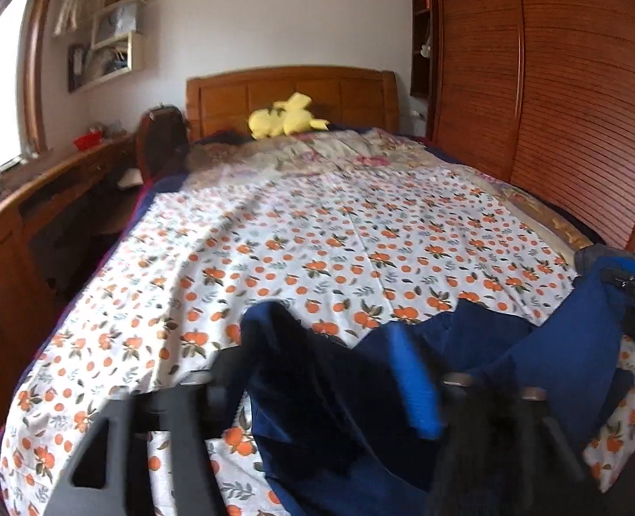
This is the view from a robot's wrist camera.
Please compute the straight-line distance between the spot at (420, 238) and the wooden headboard at (289, 93). Report lengths in centimeters. A rough figure will do. Write numbers in words. one hundred forty-nine centimetres
Give the pixel coordinates of the orange-print sheet. (329, 234)
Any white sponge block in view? no
Where in the image can you see a yellow plush toy? (284, 118)
Seen from the camera, which is farther off, the spot at (453, 232) or the large navy blue garment at (482, 349)? the spot at (453, 232)
